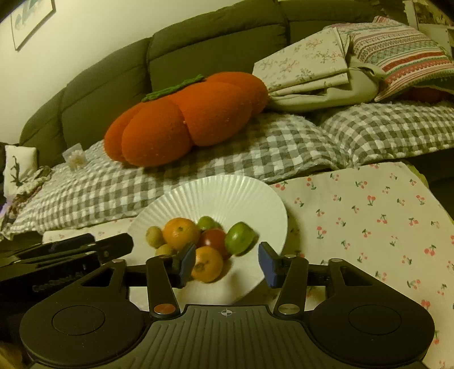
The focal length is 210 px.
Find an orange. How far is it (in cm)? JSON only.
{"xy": [180, 232], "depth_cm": 23.7}
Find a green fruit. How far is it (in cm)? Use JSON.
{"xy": [240, 236], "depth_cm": 21.5}
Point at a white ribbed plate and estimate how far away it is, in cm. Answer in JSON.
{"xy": [230, 199], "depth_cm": 28.5}
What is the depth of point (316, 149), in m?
0.305
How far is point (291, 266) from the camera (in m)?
0.087
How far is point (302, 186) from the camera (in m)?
0.279
